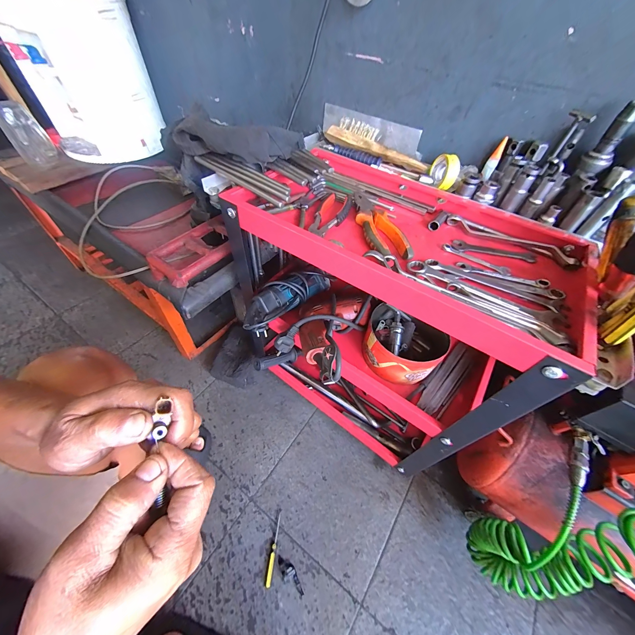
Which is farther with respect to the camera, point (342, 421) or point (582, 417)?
point (342, 421)

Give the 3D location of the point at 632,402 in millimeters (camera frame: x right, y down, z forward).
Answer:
(417, 112, 353)

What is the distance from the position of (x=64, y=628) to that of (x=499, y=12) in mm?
723

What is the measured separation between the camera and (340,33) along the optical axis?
0.468m

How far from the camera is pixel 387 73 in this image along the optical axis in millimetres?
469

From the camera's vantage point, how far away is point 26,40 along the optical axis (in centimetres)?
58.3

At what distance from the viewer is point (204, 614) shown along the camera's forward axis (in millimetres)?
501

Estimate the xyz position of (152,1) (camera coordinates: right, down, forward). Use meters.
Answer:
(-0.400, -0.767, 0.646)

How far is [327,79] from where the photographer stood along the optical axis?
530mm

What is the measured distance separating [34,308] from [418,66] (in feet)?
4.175

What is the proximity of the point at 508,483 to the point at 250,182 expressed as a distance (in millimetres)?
676

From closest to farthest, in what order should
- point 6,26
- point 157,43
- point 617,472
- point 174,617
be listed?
point 617,472
point 174,617
point 6,26
point 157,43

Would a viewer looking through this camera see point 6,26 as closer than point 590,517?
No

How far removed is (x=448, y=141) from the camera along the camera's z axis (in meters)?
0.481

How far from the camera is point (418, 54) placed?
43.3 centimetres

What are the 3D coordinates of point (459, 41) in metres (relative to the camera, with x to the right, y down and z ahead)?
(0.212, -0.413, 0.399)

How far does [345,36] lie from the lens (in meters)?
0.468

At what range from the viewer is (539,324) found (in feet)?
1.005

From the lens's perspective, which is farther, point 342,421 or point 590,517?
point 342,421

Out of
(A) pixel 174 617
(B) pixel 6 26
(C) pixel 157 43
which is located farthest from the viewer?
(C) pixel 157 43

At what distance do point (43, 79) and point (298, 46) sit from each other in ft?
2.184

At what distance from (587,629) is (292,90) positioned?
4.112 feet

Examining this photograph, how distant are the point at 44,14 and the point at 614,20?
966 mm
